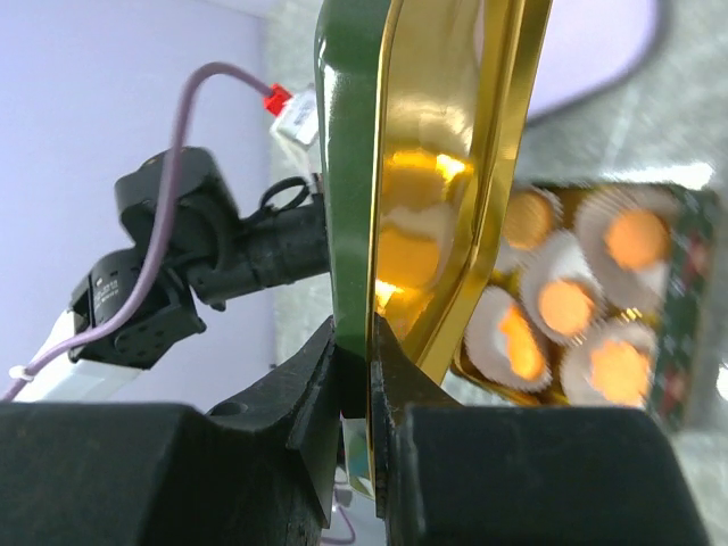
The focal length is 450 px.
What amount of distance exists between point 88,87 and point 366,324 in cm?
85.3

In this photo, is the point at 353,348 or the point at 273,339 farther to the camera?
the point at 273,339

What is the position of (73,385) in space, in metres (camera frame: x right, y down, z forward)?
(-0.224, 0.086, 0.331)

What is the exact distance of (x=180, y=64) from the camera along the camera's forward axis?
81.6 centimetres

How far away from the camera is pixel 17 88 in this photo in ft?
2.273

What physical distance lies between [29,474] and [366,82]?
77 mm

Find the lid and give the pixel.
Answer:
(455, 171)

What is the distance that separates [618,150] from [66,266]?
80.9 cm

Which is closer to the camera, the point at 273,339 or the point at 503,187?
the point at 503,187

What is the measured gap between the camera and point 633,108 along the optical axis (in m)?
0.307

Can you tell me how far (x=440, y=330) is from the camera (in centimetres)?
22.4

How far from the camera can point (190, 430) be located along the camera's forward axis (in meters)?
0.039

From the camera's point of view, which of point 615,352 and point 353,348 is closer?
point 353,348

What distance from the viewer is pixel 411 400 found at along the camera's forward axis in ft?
0.260

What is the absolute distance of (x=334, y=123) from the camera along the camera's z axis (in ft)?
0.290

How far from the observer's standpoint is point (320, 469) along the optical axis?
0.309 ft

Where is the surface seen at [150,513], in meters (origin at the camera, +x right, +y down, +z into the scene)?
(-0.017, 0.019, 0.034)

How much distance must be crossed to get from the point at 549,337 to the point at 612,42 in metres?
0.218
